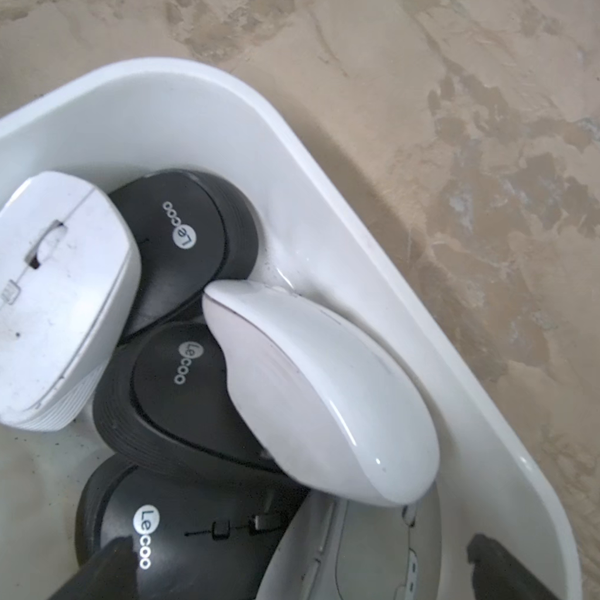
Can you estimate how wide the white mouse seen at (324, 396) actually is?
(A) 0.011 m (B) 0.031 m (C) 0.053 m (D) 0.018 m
(C)
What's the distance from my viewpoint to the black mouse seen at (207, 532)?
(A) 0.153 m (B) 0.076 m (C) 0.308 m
(A)
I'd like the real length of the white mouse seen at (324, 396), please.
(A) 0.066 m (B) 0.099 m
(B)
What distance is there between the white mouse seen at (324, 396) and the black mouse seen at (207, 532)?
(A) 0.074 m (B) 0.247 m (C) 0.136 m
(A)
